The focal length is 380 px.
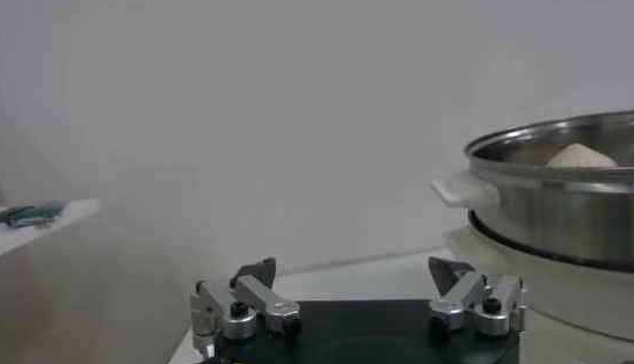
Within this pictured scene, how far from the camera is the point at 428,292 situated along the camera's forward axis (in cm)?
54.6

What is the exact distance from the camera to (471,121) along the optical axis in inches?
25.01

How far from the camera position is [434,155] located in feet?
2.132

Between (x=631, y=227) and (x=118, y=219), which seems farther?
(x=118, y=219)

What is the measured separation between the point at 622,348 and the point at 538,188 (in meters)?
0.123

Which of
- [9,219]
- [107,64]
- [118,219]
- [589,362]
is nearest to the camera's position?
[589,362]

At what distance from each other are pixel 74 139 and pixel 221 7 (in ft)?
1.092

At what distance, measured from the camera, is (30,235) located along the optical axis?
1.453 ft

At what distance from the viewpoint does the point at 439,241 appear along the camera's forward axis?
0.682m

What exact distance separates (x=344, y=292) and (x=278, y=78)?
0.359 meters

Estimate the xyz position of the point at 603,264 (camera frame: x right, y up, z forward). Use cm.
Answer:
(19.6, -5.7, 25.0)

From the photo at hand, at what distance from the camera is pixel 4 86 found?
0.636 m

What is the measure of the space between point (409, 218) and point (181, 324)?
469 mm

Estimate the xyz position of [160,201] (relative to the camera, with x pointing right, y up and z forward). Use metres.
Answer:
(-0.273, -0.033, 0.676)

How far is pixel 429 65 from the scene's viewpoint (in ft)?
2.019

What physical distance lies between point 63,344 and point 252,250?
409 mm

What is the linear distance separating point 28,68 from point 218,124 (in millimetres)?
315

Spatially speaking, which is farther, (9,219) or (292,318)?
(9,219)

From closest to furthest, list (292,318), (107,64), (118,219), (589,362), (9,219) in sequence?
(292,318)
(589,362)
(9,219)
(107,64)
(118,219)

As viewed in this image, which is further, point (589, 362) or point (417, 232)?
point (417, 232)

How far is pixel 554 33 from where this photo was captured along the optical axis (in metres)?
0.600

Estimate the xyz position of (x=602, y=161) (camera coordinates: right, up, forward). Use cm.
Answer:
(30.1, 2.1, 38.5)

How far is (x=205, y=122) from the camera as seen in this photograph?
2.111 ft
